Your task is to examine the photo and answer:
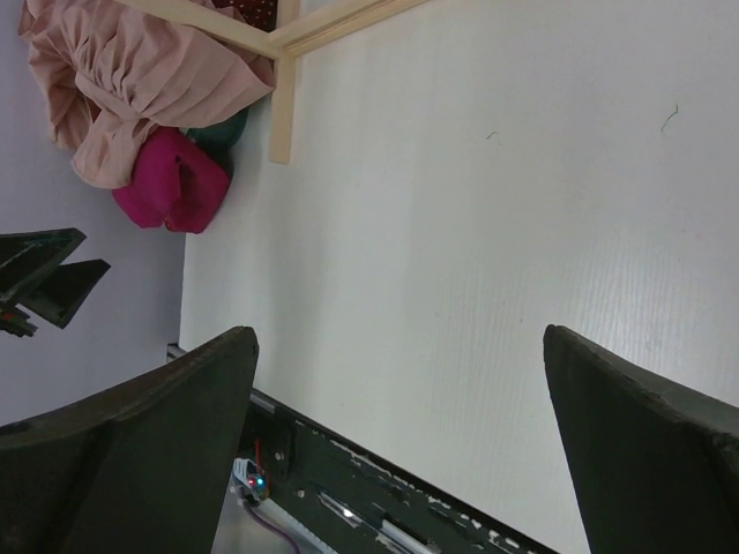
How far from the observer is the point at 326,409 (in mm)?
559

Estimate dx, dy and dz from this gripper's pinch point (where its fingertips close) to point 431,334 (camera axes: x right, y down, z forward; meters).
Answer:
(0.048, 0.034, 0.295)

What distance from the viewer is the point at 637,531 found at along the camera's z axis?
0.086 m

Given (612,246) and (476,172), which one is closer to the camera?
(612,246)

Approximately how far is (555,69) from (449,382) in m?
0.263

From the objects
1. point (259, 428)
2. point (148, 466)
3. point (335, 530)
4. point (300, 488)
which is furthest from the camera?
point (259, 428)

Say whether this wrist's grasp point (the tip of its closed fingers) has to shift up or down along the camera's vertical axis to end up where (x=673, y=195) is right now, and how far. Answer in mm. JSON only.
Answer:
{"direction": "up", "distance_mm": 68}

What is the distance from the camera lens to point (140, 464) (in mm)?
87

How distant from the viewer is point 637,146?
314 millimetres

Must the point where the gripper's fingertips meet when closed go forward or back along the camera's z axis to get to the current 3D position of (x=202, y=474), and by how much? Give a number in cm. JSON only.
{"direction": "back", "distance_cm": 3.7}

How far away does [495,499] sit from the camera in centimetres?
39.0

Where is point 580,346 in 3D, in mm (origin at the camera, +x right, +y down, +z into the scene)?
(52, 17, 118)

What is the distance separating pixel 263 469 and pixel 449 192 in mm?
430

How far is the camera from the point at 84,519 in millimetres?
72

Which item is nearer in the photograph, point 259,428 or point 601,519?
point 601,519

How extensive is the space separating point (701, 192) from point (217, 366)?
29.6cm

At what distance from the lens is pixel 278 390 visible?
0.634m

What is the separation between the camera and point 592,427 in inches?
4.20

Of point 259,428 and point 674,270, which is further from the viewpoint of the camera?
point 259,428

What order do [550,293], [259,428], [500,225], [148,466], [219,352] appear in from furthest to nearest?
[259,428], [500,225], [550,293], [219,352], [148,466]

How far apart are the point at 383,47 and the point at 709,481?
0.506 meters

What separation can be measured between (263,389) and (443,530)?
31.6cm

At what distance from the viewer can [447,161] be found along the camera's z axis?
1.427 ft

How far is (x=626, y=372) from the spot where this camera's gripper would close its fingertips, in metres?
0.067

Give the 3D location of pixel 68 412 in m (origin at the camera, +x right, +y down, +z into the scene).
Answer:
(-0.051, 0.023, 0.088)

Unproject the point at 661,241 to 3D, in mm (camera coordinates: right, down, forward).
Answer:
(184, -22, 302)
